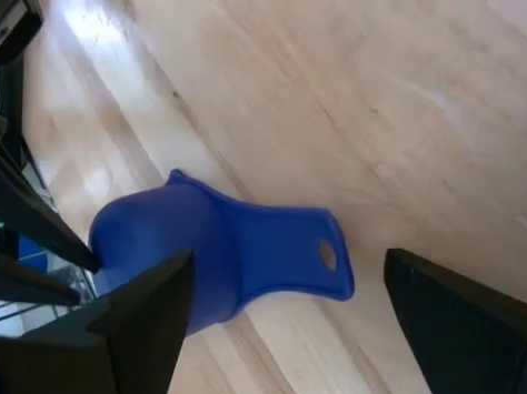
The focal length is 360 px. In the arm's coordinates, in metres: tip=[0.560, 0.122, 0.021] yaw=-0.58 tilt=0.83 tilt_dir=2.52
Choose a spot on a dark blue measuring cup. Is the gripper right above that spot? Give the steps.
Dark blue measuring cup: pixel (257, 243)
Spot straight below the gripper: (315, 251)
Offset right in the picture: about -0.026 m
Offset up in the picture: about -0.005 m, after correcting for the viewing angle (in raw pixels, the point is above the landing spot)
Picture right, in the arm's axes = (cos(yaw), sin(yaw)) = (cos(-0.58), sin(-0.58)) = (0.836, -0.548)
Picture up, in the arm's axes = (-sin(yaw), cos(yaw)) = (0.548, 0.836)
Move = offset right * picture right + offset up * picture up = -0.026 * (0.836, -0.548) + (-0.005) * (0.548, 0.836) = (-0.024, 0.010) m
New position = tip + move = (0.560, 0.122) + (-0.024, 0.010) = (0.536, 0.132) m
Distance to move = sqrt((-0.024)^2 + 0.010^2) = 0.026 m
Lined up (within 0.02 m)? 0.026 >= 0.02, so no
